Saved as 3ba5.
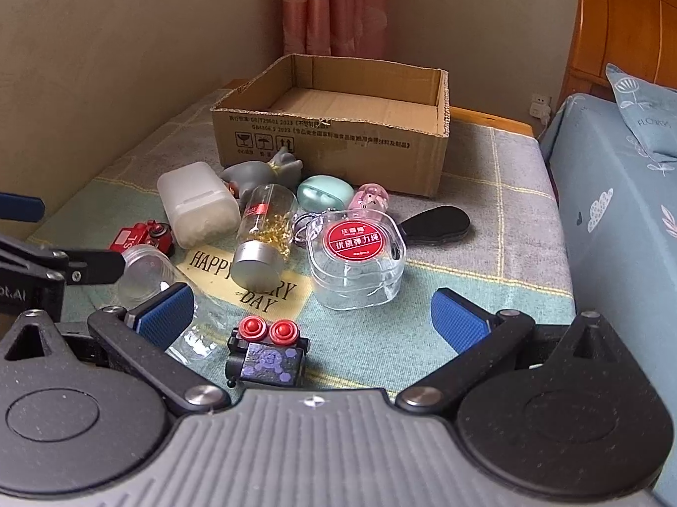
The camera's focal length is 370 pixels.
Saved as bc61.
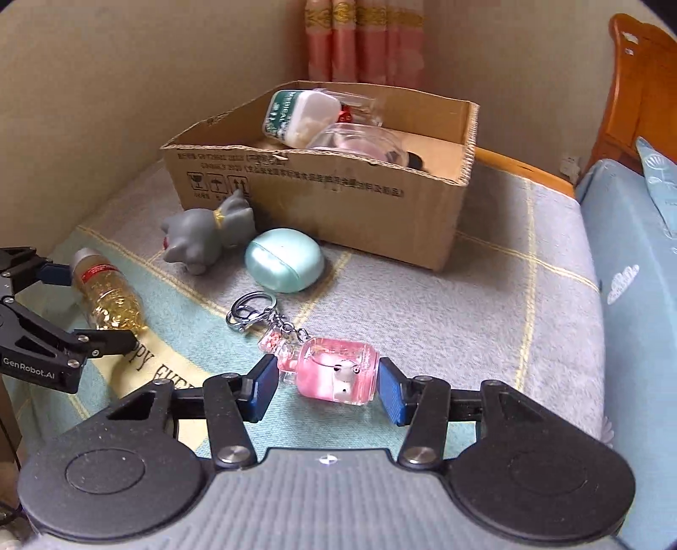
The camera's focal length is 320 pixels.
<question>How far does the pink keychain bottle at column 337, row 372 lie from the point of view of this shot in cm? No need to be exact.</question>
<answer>13 cm.</answer>
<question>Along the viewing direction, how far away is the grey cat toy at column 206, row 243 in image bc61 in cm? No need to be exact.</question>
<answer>21 cm.</answer>
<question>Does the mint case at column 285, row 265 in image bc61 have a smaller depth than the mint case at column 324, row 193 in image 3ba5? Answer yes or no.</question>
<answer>Yes.</answer>
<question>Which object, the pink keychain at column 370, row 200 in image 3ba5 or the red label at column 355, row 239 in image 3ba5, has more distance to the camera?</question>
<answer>The pink keychain.</answer>
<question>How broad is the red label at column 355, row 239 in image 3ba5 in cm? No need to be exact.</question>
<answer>5 cm.</answer>
